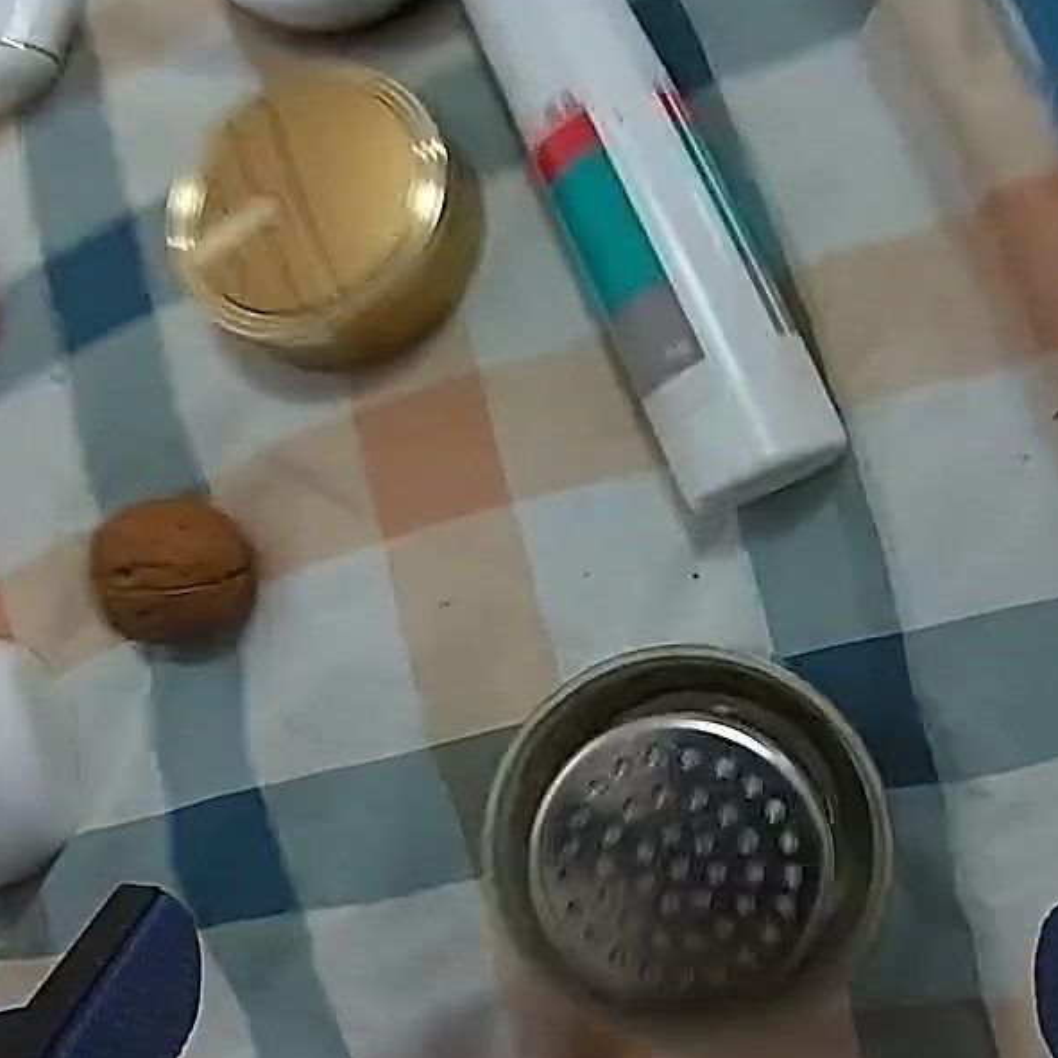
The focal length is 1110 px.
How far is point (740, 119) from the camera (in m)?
0.214
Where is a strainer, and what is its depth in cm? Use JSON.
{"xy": [688, 851], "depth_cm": 18.8}
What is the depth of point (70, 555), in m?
0.264
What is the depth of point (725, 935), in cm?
18.7
